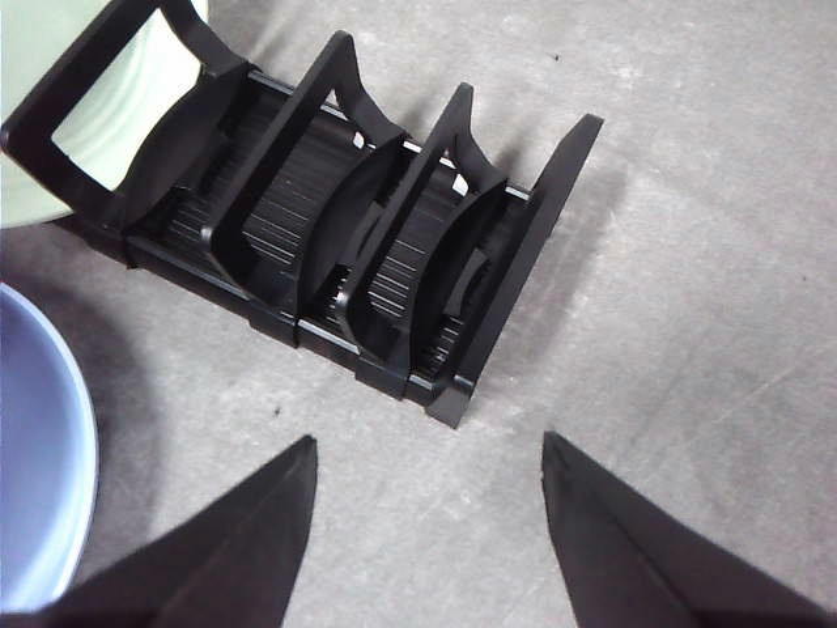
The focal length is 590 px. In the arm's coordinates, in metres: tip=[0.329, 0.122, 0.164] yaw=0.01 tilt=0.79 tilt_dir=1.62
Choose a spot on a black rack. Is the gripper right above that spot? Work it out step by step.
Black rack: pixel (327, 221)
Going straight down, the gripper lands at: (437, 515)
Offset right in the image ≈ -0.048 m
Offset up in the image ≈ 0.116 m
Image right, in the arm's axes = (cos(yaw), sin(yaw)) = (cos(0.01), sin(0.01)) = (1.000, 0.010)
Image up, in the arm's axes = (-sin(yaw), cos(yaw)) = (-0.010, 1.000)
Move = offset right * image right + offset up * image up = -0.048 * (1.000, 0.010) + 0.116 * (-0.010, 1.000) = (-0.049, 0.116) m
Target = tip + move = (0.329, 0.122) + (-0.049, 0.116) = (0.280, 0.238) m
Distance to move = sqrt((-0.049)^2 + 0.116^2) = 0.126 m
Lined up (within 0.02 m)? 0.126 >= 0.02, so no
